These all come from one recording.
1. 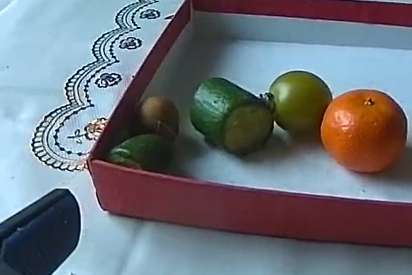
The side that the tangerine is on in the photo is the right.
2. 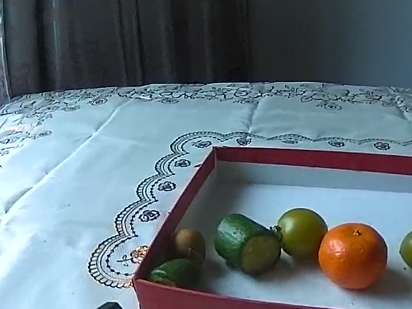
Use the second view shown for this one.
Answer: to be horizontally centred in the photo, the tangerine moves left.
